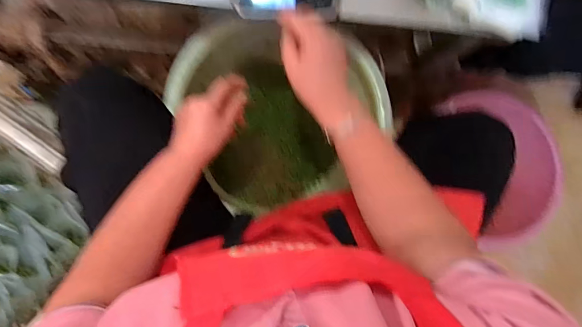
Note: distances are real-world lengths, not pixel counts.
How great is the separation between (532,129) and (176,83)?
85.5cm

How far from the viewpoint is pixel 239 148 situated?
71.2 cm

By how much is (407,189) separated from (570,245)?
3.370 feet

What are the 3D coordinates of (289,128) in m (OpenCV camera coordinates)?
(-0.005, -0.071, 0.758)

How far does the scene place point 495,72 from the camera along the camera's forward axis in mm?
931

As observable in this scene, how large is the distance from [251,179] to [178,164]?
268 mm

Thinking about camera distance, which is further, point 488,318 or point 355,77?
point 355,77

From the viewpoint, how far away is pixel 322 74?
42.8 cm

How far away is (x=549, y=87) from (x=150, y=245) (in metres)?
1.34

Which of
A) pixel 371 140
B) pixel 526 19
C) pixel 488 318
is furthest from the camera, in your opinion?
pixel 526 19

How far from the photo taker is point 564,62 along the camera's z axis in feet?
3.81

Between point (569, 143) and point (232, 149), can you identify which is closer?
point (232, 149)

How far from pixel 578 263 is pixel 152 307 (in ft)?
4.24

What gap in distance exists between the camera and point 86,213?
477 mm

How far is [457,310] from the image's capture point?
0.26 metres

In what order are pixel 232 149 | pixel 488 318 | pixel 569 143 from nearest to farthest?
pixel 488 318 → pixel 232 149 → pixel 569 143

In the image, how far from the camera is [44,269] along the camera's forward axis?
533 mm

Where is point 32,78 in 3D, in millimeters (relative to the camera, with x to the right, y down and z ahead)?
(-640, -209, 888)

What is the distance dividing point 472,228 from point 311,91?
0.28 meters

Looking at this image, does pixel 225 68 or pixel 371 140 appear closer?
pixel 371 140

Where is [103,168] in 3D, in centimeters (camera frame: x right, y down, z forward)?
(-25.2, 0.7, 48.6)

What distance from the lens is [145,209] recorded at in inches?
16.60

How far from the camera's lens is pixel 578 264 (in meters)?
1.15
